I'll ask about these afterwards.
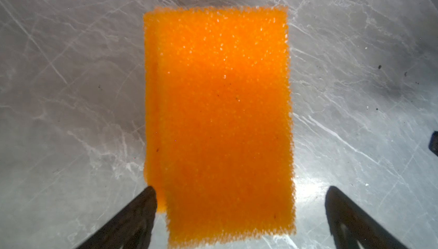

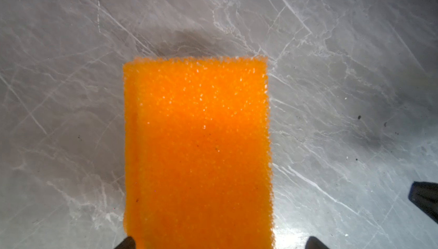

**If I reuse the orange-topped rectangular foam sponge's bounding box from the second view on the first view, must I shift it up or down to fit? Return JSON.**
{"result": "up"}

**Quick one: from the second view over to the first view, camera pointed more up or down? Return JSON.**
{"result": "down"}

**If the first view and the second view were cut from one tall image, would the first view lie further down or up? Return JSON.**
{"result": "down"}

